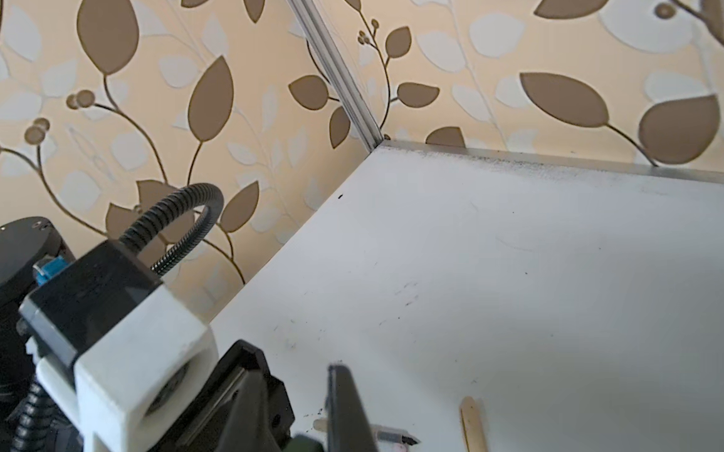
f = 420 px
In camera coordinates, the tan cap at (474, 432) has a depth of 43.4cm.
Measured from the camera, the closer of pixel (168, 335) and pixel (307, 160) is pixel (168, 335).
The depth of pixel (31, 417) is 13.7cm.
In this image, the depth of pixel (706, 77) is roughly 47.4cm.
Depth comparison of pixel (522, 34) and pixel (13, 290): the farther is pixel (522, 34).
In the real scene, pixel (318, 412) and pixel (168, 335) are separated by 45.1cm, point to point.
